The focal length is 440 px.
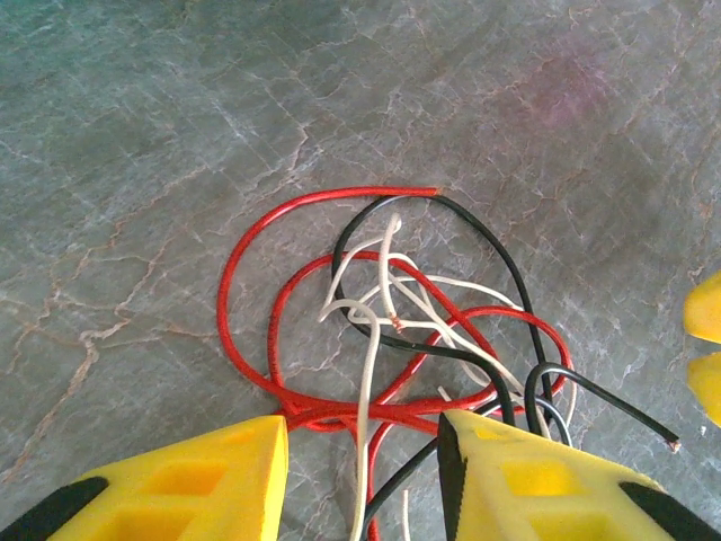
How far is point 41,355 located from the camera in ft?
0.422

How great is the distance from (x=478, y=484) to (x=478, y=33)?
0.223 metres

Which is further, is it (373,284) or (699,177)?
(699,177)

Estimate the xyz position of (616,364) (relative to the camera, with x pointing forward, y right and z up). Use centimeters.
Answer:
(21.0, 12.5, -4.4)

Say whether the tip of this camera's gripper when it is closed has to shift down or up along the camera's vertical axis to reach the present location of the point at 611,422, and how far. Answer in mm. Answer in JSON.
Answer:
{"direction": "down", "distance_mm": 34}

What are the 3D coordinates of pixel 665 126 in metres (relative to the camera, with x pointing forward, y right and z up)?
(0.262, 0.186, 0.087)

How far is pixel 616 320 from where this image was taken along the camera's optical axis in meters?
0.216

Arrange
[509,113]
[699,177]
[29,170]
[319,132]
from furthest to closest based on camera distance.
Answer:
[699,177], [509,113], [319,132], [29,170]

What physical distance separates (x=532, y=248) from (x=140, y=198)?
0.165 meters

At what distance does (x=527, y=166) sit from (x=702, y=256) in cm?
12.7

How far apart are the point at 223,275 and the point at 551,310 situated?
14.5 cm

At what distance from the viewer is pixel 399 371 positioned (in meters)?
0.168

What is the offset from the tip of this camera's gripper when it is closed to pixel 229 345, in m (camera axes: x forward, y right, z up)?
(0.050, -0.042, 0.011)

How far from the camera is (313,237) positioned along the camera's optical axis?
16.7 centimetres

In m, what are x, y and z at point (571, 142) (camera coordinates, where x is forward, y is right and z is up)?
(0.230, 0.113, 0.067)

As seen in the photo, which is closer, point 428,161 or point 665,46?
point 428,161

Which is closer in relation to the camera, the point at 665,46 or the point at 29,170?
the point at 29,170

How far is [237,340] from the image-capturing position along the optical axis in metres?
0.149

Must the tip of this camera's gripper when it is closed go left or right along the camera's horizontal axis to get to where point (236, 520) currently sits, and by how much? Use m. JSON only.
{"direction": "left", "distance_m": 0.018}

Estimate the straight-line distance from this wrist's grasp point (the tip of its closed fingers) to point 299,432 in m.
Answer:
0.064

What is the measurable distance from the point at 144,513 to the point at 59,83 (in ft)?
0.478

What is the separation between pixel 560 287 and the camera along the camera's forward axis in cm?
20.6

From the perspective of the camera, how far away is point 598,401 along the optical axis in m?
0.201

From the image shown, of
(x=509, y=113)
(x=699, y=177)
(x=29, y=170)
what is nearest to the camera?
(x=29, y=170)

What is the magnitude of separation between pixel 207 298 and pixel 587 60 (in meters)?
0.244

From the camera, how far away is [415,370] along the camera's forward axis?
169 millimetres

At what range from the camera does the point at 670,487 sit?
0.206 m
